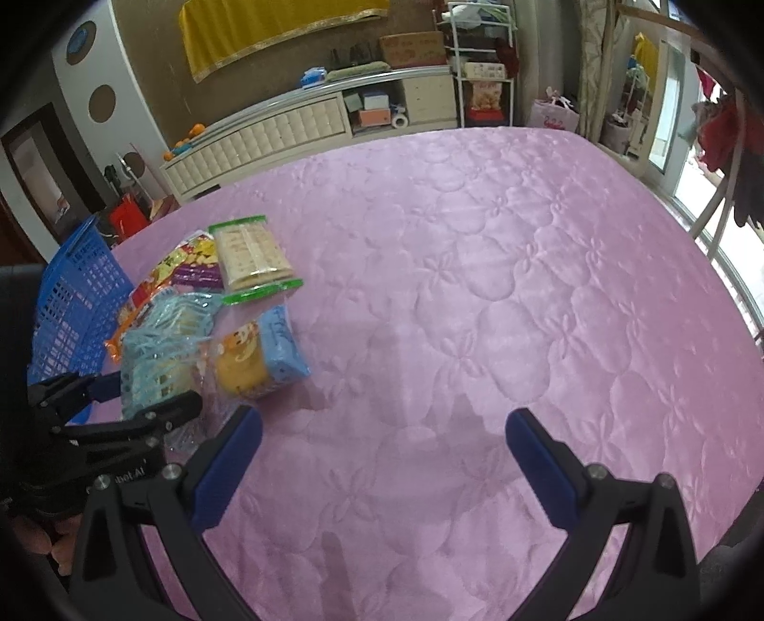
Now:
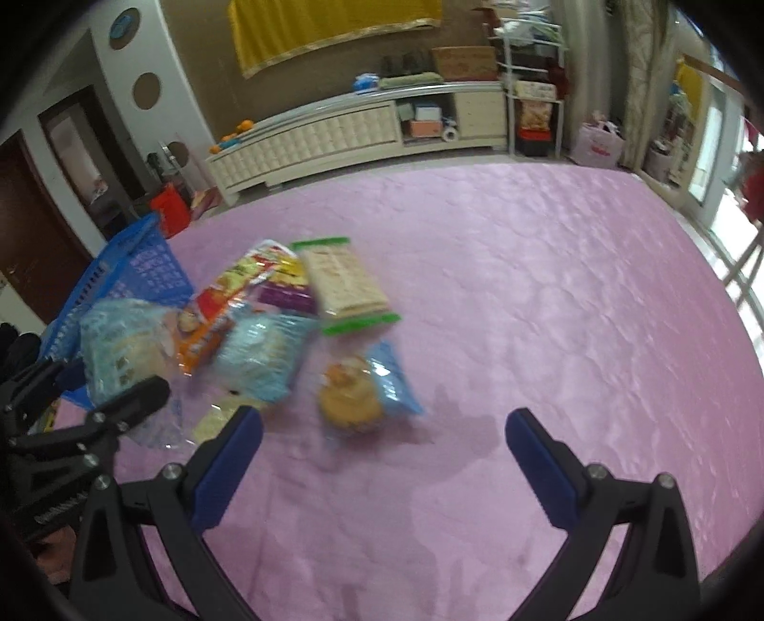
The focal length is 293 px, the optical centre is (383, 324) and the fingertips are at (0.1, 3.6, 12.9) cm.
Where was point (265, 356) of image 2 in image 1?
[170, 332]
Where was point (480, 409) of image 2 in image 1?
[380, 366]
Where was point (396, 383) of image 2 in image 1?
[282, 344]
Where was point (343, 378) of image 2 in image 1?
[237, 344]
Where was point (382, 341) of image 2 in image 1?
[280, 306]
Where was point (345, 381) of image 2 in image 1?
[239, 348]
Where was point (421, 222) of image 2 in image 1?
[338, 192]
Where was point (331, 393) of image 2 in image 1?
[226, 361]
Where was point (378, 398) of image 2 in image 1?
[264, 360]
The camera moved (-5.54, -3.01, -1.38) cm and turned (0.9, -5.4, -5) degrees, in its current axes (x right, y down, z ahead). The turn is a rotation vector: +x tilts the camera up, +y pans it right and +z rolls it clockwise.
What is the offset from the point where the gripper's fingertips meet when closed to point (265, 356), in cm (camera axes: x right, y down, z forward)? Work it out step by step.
In image 1: (170, 332)
Lens distortion: too large to triangulate
Depth ≈ 21.1 cm
Right of the camera ≈ -9.1 cm
Down from the camera ≈ 2.5 cm
Offset = (right, down, depth) - fingertips = (-9.1, 2.5, 21.1) - (0.1, 3.6, 12.9) = (-9.2, -1.1, 8.2) cm
Between the fingers? no
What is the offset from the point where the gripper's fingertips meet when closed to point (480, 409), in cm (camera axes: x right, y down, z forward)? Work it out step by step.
In image 1: (380, 366)
Lens distortion: too large to triangulate
Depth ≈ 19.4 cm
Right of the camera ≈ 6.8 cm
Down from the camera ≈ 6.0 cm
Offset = (right, down, depth) - fingertips = (6.8, 6.0, 19.4) - (0.1, 3.6, 12.9) = (6.7, 2.4, 6.5) cm
Between the fingers? no
